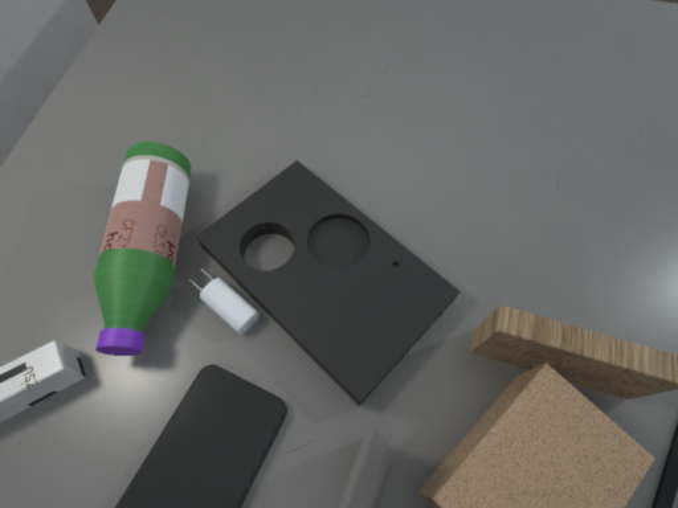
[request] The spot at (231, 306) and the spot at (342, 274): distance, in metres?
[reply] 0.093
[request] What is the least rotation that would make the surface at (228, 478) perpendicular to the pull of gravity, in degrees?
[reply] 0
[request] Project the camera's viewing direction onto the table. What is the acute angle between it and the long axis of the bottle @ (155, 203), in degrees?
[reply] 4
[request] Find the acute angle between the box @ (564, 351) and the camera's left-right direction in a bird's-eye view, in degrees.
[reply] 17
